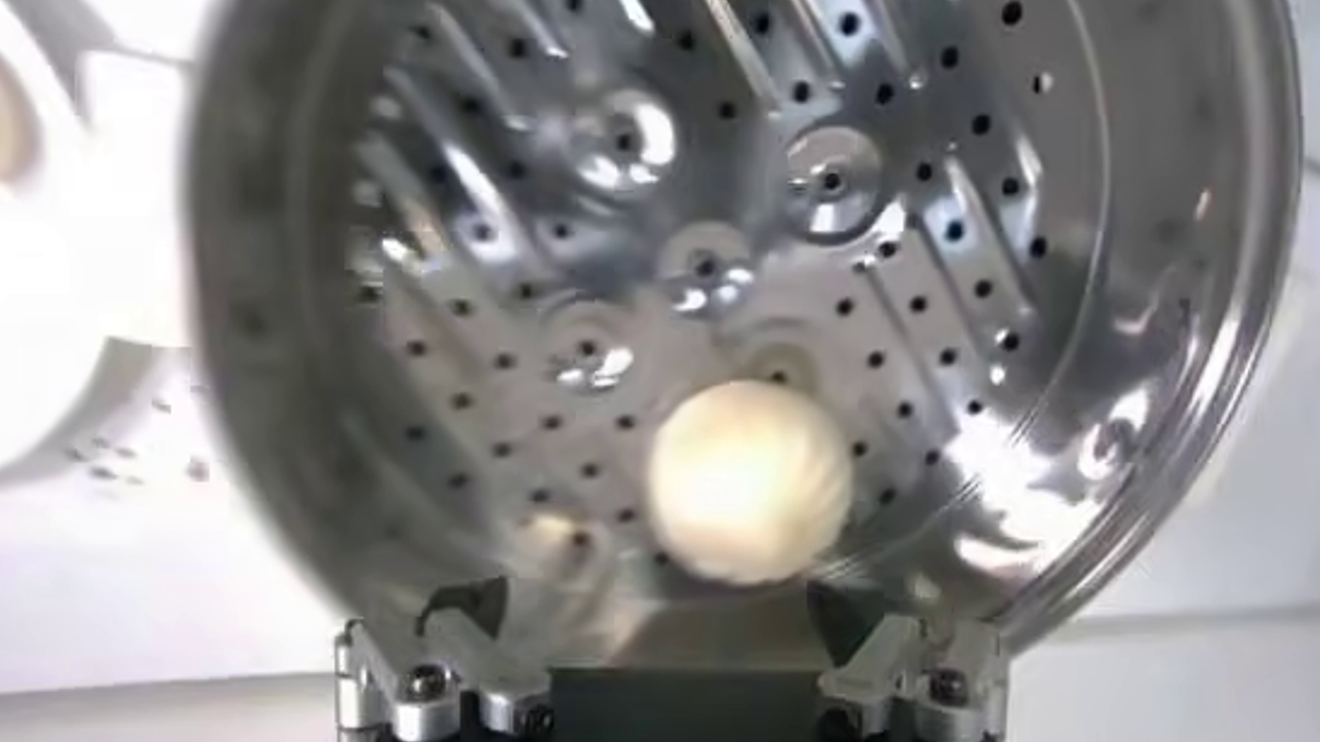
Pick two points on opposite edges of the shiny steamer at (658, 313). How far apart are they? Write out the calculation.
Real span ≈ 29.7 cm
Endpoints: (201, 313), (1270, 313)
Span in pixels = 1270 − 201 = 1069 px
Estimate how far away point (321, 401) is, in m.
0.280
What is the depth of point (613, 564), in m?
0.326
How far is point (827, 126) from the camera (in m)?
0.262
